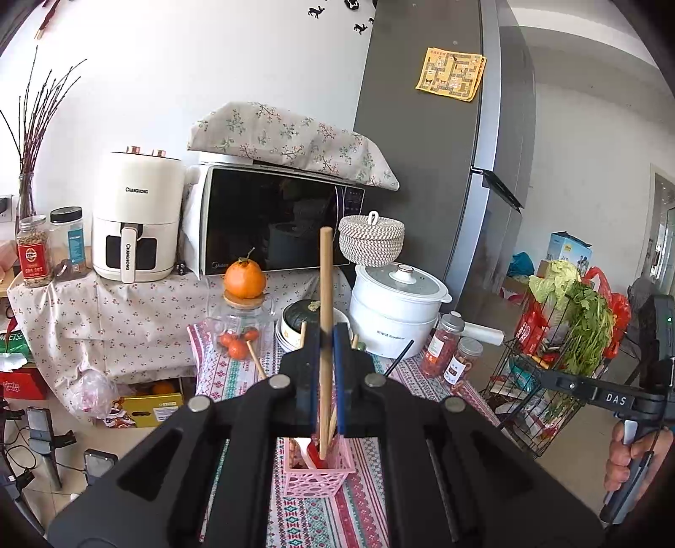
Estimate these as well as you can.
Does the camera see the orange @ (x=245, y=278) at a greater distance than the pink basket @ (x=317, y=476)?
Yes
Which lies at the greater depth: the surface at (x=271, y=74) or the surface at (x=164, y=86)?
surface at (x=271, y=74)
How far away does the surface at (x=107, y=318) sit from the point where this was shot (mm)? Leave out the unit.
424
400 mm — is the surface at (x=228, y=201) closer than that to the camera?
No
